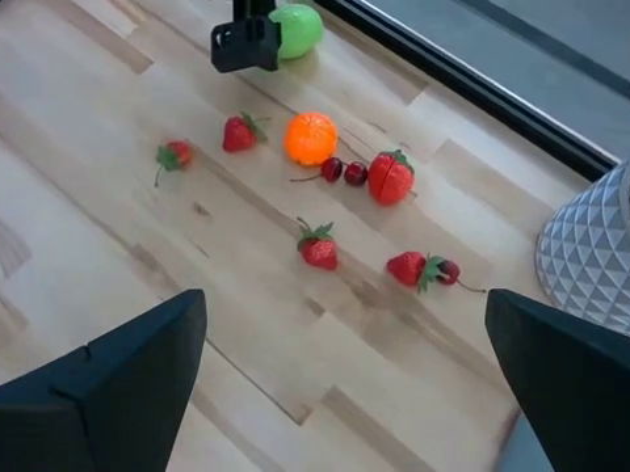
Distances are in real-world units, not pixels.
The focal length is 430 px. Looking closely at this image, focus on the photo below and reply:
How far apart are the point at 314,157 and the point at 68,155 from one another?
0.250 m

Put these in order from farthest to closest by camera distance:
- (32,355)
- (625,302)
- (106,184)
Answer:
(106,184)
(32,355)
(625,302)

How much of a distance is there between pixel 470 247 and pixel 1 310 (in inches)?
16.89

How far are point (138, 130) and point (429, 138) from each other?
30.2 cm

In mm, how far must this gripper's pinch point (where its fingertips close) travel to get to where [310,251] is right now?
264

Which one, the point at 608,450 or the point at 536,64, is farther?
the point at 536,64

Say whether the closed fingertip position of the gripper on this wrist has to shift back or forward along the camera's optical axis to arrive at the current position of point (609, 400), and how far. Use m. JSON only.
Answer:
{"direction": "back", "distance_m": 0.039}

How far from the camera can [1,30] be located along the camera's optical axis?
0.486 meters

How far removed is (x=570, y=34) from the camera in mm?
1699

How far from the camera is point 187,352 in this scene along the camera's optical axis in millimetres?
92

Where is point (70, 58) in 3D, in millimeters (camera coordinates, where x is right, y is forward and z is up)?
(-273, 473, 198)

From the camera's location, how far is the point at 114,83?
46.2 centimetres

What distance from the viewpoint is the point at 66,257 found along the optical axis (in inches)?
15.54

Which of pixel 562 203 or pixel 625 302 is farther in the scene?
pixel 562 203

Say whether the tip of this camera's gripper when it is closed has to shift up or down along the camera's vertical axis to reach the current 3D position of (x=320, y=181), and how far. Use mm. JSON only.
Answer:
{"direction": "up", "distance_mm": 72}

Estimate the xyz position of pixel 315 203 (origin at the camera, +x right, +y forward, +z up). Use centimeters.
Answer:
(0.1, 41.7, 3.1)

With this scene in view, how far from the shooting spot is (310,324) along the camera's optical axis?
37.8 cm

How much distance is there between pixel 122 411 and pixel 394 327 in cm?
33.1

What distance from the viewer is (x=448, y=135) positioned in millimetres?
445

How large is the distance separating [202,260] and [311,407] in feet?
0.530

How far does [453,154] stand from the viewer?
0.438 metres

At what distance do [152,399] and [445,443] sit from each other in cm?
33.2

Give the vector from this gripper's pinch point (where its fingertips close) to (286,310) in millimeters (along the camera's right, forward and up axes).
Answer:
(-36, 272, -48)

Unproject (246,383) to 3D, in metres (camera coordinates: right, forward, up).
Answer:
(-0.058, 0.360, -0.124)

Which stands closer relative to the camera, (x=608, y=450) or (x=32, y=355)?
(x=608, y=450)

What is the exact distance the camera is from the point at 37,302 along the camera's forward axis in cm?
38.1

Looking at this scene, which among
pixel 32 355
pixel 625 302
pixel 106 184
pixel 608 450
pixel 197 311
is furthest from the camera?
pixel 106 184
